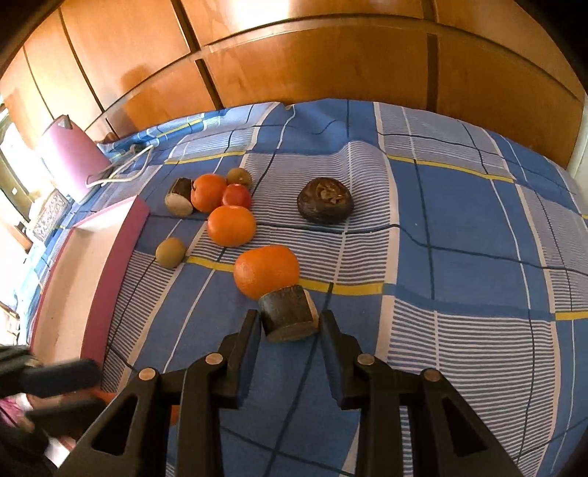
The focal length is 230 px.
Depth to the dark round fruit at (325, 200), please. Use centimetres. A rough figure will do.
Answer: 16 centimetres.
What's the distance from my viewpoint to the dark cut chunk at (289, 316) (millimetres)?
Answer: 111 millimetres.
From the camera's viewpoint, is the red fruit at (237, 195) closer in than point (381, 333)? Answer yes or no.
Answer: No.
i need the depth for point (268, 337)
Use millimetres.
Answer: 115 millimetres.
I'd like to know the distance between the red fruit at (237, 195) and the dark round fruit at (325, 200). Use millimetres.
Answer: 76 millimetres.
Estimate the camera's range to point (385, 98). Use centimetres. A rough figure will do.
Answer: 27 centimetres.
